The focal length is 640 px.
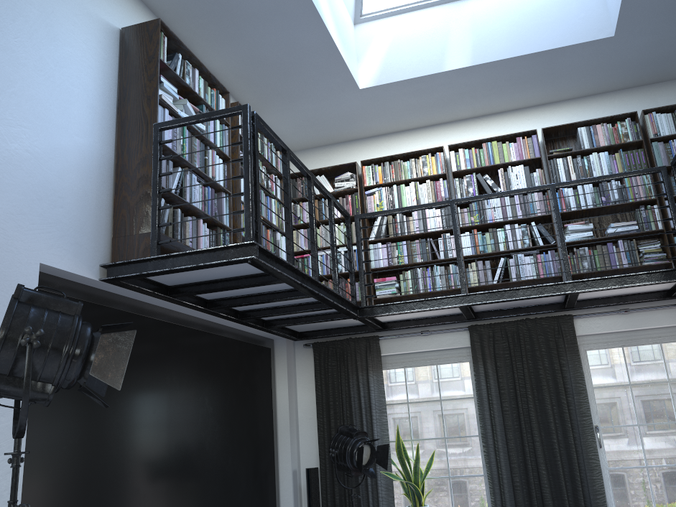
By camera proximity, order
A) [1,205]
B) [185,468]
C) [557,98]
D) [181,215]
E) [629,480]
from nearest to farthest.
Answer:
[1,205] → [181,215] → [185,468] → [629,480] → [557,98]

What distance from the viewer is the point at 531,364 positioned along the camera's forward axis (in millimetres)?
5771

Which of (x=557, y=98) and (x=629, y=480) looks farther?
(x=557, y=98)

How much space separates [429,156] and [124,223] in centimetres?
346

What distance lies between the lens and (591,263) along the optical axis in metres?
5.64

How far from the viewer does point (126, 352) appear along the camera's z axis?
2.24 m

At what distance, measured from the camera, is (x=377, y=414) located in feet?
19.7

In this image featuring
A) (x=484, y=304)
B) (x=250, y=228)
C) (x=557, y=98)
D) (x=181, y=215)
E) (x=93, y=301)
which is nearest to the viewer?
(x=250, y=228)

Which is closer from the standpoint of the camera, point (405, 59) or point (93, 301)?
point (93, 301)

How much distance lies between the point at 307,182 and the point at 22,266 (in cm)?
214

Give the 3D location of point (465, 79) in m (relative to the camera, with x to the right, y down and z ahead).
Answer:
(1.17, -1.61, 5.80)

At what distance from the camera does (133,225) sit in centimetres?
373

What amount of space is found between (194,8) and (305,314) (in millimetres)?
2617

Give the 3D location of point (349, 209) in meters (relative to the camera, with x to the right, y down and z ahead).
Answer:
(0.12, -0.45, 6.44)

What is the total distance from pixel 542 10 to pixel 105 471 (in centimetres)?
494

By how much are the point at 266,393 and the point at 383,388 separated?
111 centimetres

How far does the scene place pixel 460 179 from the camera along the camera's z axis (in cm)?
617

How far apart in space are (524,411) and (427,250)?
65.9 inches

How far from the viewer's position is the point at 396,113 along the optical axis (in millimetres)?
6349

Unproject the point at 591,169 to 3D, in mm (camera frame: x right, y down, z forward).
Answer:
(2347, -782, 5846)

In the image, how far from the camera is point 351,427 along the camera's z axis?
5.51 m

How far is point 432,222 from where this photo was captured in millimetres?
6156

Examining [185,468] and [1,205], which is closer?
[1,205]
